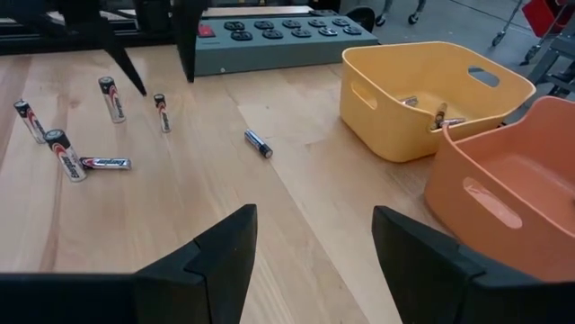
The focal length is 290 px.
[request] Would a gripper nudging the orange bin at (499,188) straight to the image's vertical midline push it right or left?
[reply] Left
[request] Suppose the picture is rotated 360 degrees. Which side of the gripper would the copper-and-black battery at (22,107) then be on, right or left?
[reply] Left
